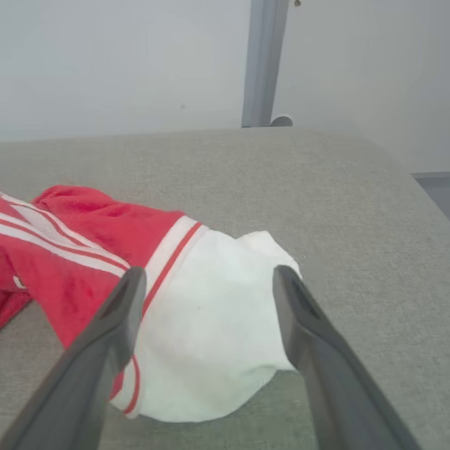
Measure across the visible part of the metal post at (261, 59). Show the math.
Real size ≈ 5.6 cm
Edges: (246, 58), (279, 61)
Apparent size = √((279 − 246)² + (61 − 58)²) = 33 px
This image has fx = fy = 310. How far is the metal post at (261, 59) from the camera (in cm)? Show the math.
Distance from the camera = focal length × real size / apparent size = 310 × 5.6 / 33 = 52.6 cm
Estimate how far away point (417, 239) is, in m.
0.261
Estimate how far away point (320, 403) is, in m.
0.067
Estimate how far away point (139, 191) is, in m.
0.292
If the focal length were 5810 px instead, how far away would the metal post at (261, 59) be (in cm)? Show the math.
Distance from the camera = focal length × real size / apparent size = 5810 × 5.6 / 33 = 985.9 cm
